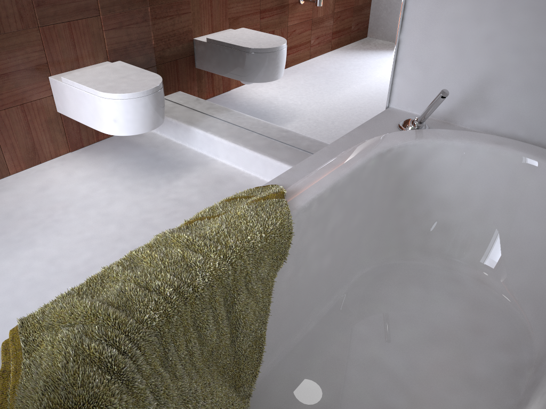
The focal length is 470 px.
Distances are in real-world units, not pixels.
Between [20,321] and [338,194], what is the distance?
856mm

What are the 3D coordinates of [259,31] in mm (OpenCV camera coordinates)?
(-59, -776, 2122)

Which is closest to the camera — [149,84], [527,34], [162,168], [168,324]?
[168,324]

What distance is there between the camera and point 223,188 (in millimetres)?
2212

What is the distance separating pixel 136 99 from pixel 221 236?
3.90 ft

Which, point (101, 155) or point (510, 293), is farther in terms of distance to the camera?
point (101, 155)

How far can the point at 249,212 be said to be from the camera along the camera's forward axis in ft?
3.78

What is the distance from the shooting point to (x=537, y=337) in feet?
4.57

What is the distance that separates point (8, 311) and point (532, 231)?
1722 mm

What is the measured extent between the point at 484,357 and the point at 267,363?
0.62m

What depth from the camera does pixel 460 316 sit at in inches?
58.0

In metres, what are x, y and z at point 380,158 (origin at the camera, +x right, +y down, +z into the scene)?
(0.34, -0.15, 1.51)

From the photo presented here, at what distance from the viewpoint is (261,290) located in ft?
3.71

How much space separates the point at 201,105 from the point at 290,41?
2.45ft

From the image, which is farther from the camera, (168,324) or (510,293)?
(510,293)

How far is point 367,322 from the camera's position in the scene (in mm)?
1447

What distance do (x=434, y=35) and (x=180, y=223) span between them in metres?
1.21

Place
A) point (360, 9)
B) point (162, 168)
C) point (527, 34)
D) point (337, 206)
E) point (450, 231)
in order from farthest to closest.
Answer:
1. point (162, 168)
2. point (360, 9)
3. point (450, 231)
4. point (527, 34)
5. point (337, 206)

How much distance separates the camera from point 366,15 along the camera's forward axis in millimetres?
1771

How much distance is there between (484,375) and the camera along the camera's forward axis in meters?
1.29

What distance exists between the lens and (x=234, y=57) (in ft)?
7.50

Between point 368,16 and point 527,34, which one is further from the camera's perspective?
point 368,16

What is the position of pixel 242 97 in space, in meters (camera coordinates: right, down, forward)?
(-0.15, -0.54, 2.37)
